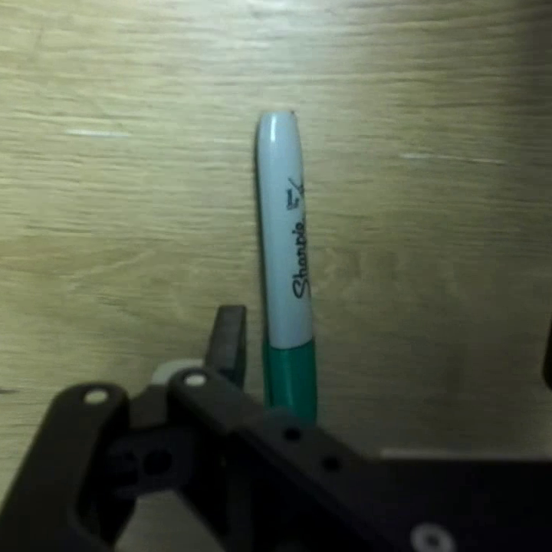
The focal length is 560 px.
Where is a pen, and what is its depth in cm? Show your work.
Position in the image: (290, 349)
Edges: (263, 267), (307, 265)
Size in pixels = √((307 − 263)² + (267 − 265)²) = 44 px
True size ≈ 1.6 cm
Distance from the camera = focal length × true size / size in pixels = 560 × 1.6 / 44 = 20.4 cm
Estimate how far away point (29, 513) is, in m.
0.081
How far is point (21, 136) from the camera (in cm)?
20.2
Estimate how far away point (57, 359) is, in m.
0.231
